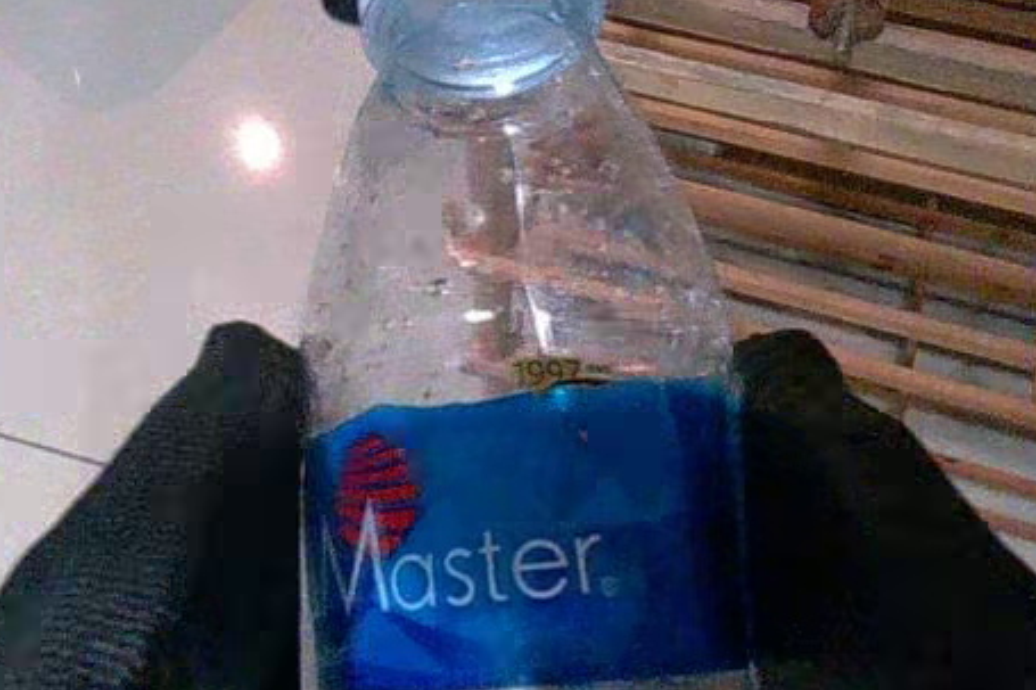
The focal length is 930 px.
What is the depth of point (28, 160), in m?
0.898
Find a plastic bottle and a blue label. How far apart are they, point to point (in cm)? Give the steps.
Plastic bottle: pixel (529, 677), depth ≈ 7.5 cm
Blue label: pixel (524, 540), depth ≈ 7.6 cm
Difference across the image ≈ 1.1 cm
Depth difference = 7.6 − 7.5 = 0.1 cm
Distance = √(difference across the image² + depth difference²) = √(1.1² + 0.1²) = 1.1 cm
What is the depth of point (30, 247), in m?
0.863
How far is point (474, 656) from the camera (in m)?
0.075
